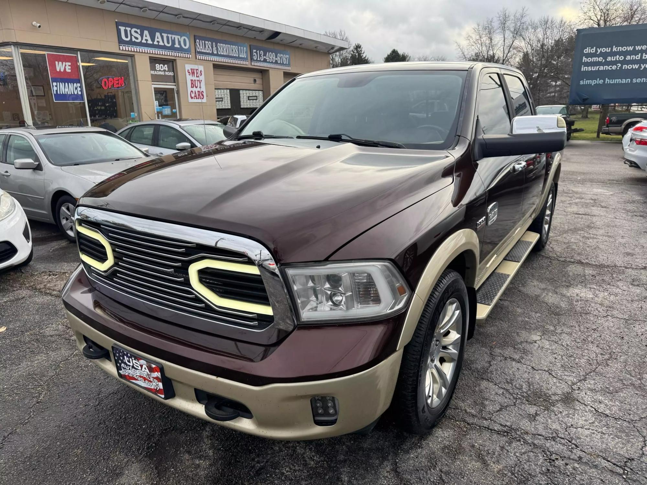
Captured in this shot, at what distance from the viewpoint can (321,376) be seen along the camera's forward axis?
1.63 m

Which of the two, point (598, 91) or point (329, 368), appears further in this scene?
point (598, 91)

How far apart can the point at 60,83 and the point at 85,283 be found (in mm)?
12800

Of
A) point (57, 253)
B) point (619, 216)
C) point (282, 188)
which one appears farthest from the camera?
point (619, 216)

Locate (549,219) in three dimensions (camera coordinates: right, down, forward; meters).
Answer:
(2.71, -0.28, 5.45)

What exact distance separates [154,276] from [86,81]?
13.7 metres

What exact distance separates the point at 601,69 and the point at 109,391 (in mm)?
21393

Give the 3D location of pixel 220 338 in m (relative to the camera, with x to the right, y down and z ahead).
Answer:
(-0.40, 0.38, 1.78)

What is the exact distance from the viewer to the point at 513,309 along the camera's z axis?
3852mm

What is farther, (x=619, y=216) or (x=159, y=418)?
(x=619, y=216)

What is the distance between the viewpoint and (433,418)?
2266 mm

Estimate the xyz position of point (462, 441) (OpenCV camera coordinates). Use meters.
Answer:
(0.70, 1.01, 2.30)

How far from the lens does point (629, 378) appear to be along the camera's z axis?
2832mm

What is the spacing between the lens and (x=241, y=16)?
17.3 metres

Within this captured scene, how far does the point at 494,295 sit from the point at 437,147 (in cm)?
118

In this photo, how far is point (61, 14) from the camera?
1239cm

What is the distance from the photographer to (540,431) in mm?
2361

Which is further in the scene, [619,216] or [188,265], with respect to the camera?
[619,216]

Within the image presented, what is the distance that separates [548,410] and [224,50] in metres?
18.2

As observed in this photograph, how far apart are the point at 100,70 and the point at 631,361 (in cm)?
1492

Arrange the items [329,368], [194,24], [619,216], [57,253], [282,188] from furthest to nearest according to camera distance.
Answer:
[194,24], [619,216], [57,253], [282,188], [329,368]

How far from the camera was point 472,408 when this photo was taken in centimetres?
257

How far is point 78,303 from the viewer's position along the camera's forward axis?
224cm
